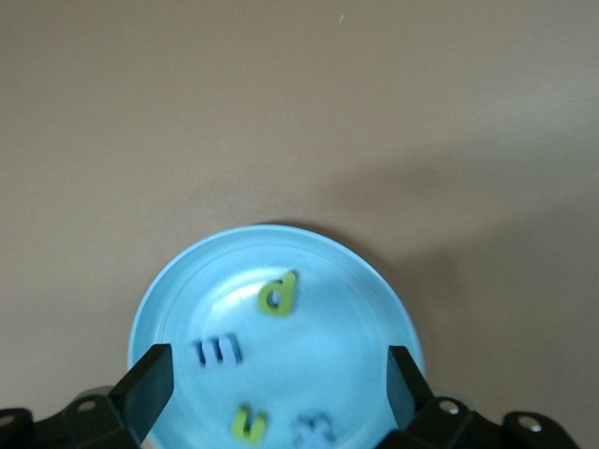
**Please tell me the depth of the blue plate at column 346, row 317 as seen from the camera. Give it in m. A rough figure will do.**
0.25

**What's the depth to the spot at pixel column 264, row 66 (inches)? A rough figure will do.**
10

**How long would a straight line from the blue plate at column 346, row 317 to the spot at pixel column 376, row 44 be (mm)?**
188

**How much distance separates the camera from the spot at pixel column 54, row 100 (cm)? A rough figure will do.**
28

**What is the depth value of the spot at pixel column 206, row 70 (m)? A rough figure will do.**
0.26

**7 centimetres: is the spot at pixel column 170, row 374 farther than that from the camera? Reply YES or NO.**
YES

